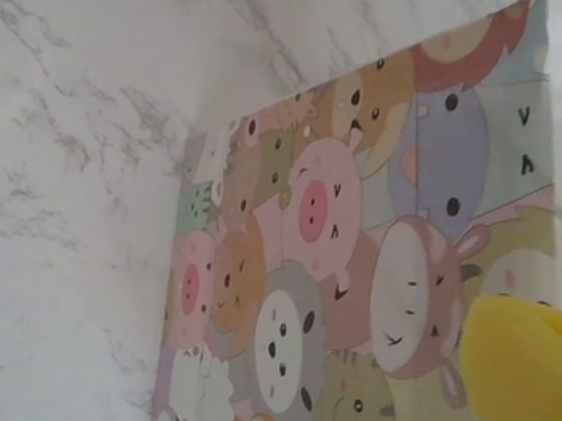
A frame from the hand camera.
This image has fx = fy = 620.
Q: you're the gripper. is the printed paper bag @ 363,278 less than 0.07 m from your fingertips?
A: No
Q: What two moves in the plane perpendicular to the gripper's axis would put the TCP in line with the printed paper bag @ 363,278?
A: 0.059 m to the right, 0.091 m down
